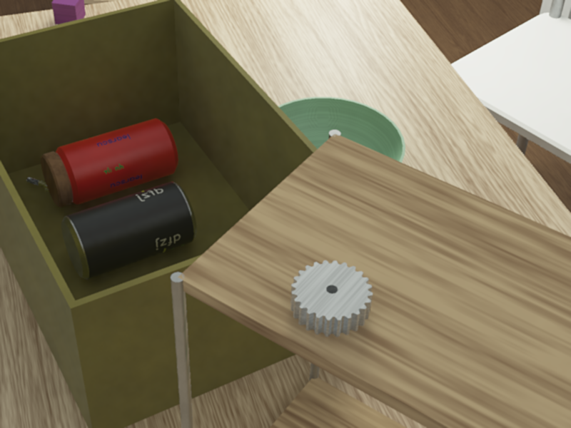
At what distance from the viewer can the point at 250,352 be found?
0.854m

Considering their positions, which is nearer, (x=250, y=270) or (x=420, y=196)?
(x=250, y=270)

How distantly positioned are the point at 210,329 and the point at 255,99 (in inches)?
9.63

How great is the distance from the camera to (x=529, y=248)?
596 mm

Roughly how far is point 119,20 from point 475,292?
23.36 inches

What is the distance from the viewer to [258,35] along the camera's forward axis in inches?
51.26

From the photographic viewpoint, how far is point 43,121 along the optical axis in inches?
41.25

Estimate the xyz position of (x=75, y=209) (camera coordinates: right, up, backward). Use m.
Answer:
(-0.228, 0.005, -1.028)

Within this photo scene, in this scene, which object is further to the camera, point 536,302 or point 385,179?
point 385,179

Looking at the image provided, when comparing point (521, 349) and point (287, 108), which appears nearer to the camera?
point (521, 349)

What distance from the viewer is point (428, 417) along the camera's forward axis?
0.500m

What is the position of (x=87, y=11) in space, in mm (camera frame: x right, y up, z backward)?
(-278, 284, -1333)

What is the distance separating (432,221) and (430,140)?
0.545 metres

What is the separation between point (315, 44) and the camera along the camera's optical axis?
4.231 feet

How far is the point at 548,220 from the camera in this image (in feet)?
3.422

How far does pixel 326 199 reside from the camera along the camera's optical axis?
2.047ft
